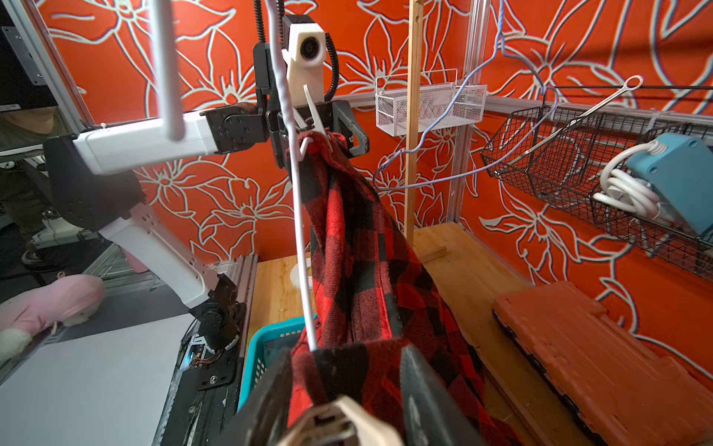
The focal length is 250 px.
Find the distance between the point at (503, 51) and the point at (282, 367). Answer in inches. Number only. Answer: 32
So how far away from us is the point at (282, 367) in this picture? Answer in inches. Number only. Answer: 3
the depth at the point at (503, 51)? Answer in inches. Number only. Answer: 25
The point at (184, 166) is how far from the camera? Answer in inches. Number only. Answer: 27
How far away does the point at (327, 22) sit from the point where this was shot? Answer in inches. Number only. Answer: 25
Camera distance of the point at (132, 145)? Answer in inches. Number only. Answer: 14
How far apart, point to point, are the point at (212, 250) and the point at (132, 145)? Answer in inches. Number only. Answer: 21
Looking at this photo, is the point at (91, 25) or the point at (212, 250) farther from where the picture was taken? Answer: point at (212, 250)
